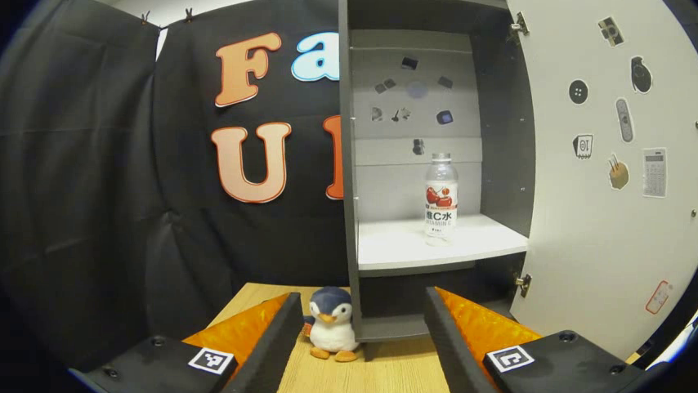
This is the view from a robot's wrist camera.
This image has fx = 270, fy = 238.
- camera range to the white shelf @ (404, 251): 495mm
- the point at (432, 268) distance to camera: 717mm
- depth order the plush penguin @ (331, 324) vs the grey cabinet @ (351, 149) - farther: The plush penguin
- the point at (400, 138) z-depth: 696mm
- est. distance the point at (432, 268) to the plush penguin @ (331, 324): 347mm
